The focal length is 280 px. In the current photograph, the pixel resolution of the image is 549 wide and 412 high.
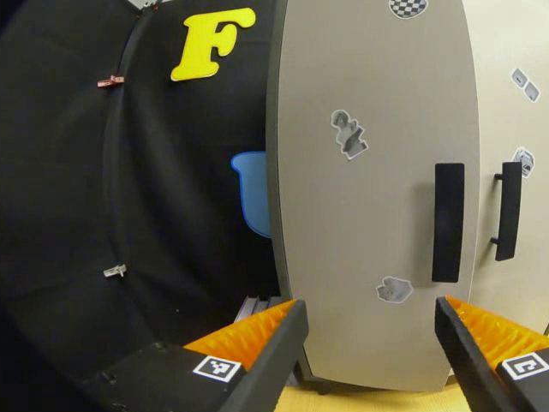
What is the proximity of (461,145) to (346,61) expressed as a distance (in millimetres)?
190

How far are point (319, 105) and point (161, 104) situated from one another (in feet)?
2.679

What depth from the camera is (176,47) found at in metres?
0.873

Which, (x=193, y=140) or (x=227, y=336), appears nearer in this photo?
(x=227, y=336)

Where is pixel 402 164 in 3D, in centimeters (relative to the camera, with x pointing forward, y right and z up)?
(28.6, 14.5, 5.3)

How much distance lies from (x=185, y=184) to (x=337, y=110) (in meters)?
0.760

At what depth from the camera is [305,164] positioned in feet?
1.187

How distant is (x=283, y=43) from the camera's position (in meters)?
0.346

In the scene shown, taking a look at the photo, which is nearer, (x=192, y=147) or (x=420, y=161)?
(x=420, y=161)

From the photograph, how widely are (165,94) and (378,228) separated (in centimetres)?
94.5

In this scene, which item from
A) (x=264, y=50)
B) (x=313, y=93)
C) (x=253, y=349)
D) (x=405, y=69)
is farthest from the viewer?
(x=264, y=50)

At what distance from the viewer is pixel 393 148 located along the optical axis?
28.7 centimetres

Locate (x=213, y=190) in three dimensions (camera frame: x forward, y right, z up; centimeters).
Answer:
(96.1, -21.9, 5.5)

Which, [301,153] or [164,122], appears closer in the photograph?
[301,153]

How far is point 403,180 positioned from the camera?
289 millimetres

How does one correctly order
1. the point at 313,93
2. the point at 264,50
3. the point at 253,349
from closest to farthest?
1. the point at 253,349
2. the point at 313,93
3. the point at 264,50

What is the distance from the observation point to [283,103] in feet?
1.188

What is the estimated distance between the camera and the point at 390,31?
0.253m

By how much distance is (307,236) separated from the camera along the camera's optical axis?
387mm

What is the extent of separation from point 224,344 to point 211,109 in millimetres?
930

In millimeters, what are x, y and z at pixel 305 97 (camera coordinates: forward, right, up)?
(341, 34, 164)

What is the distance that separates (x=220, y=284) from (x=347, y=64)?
0.962 metres

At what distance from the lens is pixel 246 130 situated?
906 millimetres
